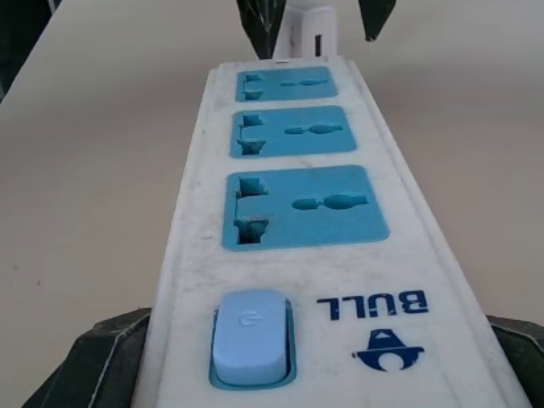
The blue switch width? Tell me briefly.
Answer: 0.010 m wide.
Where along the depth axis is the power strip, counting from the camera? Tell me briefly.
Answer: Looks like 0.070 m.
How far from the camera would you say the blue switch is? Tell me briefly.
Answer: Roughly 0.075 m.
